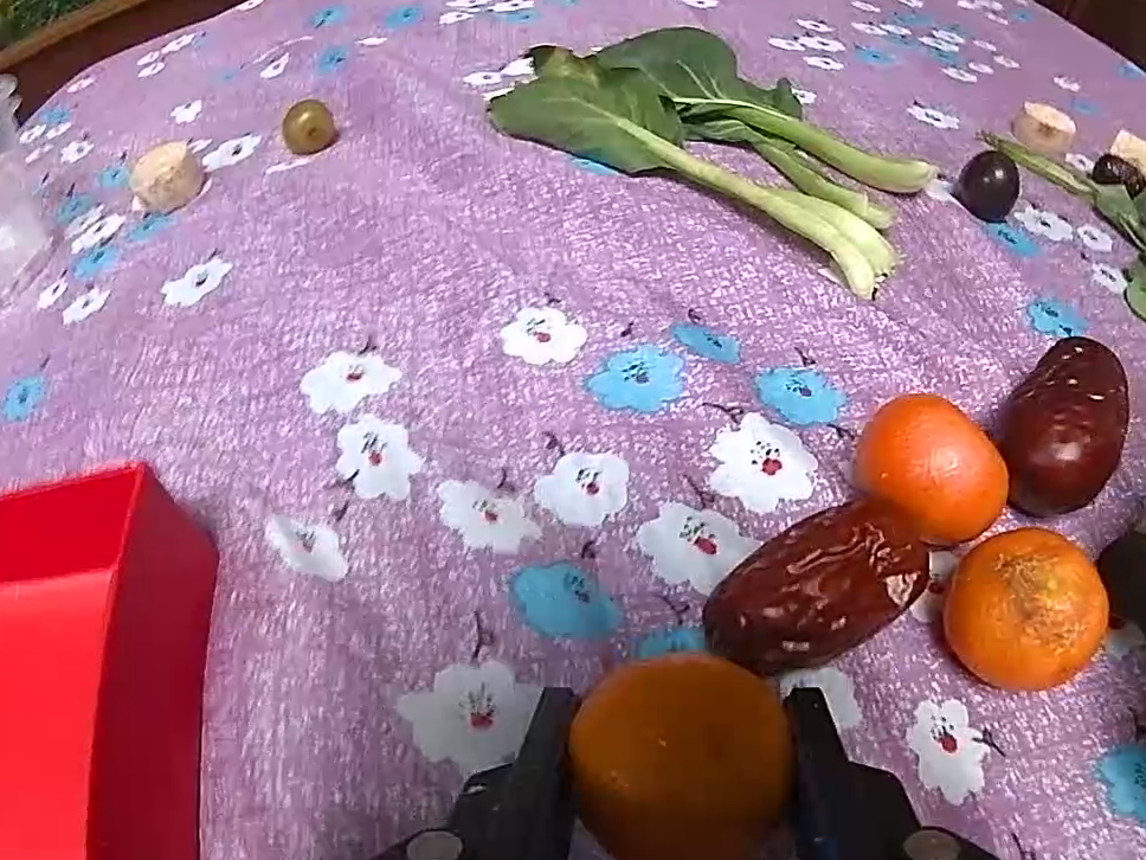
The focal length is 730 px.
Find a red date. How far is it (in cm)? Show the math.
Location: (839, 572)
Edge pixels: (775, 535), (852, 647)
Size in pixels = √((852 − 775)² + (647 − 535)²) = 136 px
Physical size ≈ 2.4 cm
Distance = focal length × physical size / size in pixels = 730 × 2.4 / 136 = 12.9 cm
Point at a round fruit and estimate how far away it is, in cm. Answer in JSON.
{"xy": [682, 744], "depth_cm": 10.0}
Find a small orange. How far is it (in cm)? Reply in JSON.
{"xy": [925, 461], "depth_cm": 13.6}
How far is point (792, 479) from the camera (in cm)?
16.2
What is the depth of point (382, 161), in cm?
23.4
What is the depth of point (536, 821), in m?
0.083
